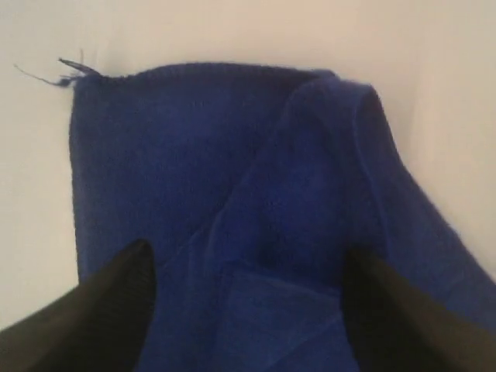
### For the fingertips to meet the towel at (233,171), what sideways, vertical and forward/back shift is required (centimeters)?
0.6 left, 0.1 up, 8.5 forward

